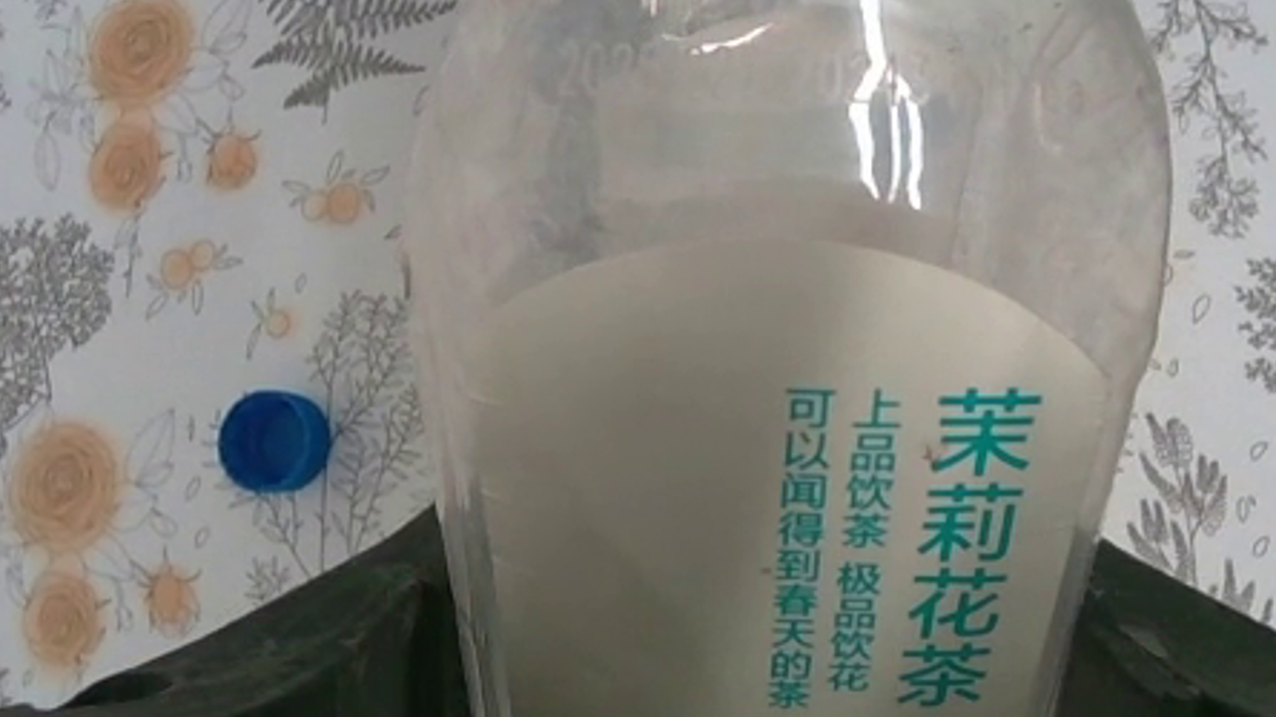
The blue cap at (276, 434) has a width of 1.3 inches.
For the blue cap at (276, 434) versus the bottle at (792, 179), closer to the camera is the bottle.
